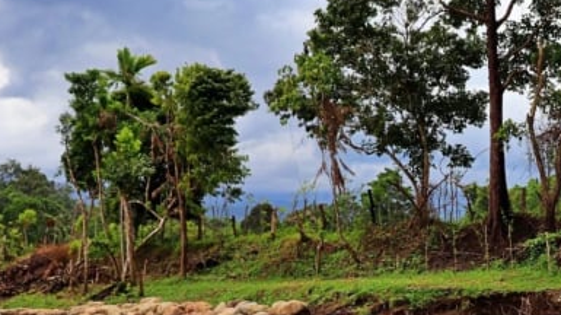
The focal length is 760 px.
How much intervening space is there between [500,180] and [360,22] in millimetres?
6417

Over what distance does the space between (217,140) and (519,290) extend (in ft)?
47.7

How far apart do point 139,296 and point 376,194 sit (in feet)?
30.4

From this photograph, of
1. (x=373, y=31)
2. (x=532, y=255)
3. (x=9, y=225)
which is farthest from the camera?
(x=9, y=225)

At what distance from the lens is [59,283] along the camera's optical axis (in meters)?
28.5

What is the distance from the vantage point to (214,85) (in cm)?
2811

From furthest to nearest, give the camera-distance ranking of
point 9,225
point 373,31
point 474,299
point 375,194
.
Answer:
point 9,225 → point 375,194 → point 373,31 → point 474,299

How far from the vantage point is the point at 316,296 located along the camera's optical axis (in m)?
19.0

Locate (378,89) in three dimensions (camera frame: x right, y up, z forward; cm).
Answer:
(314, 218, 2445)

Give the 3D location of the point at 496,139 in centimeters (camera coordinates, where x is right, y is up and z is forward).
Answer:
(625, 53, 2175)

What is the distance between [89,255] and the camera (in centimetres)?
3035

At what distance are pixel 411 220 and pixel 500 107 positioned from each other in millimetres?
4832

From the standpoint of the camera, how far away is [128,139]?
28.5 metres

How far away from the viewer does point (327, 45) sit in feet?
80.1

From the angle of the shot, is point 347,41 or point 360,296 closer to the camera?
point 360,296

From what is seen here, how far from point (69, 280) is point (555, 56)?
18346 mm

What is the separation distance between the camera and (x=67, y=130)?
3257 centimetres

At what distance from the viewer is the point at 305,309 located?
60.1 ft

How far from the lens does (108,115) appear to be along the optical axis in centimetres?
2992

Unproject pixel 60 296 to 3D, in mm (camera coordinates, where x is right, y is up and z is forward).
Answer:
(-7628, -4856, 27181)

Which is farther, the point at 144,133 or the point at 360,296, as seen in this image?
the point at 144,133

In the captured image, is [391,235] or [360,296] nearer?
[360,296]

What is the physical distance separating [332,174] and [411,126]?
14.3 feet
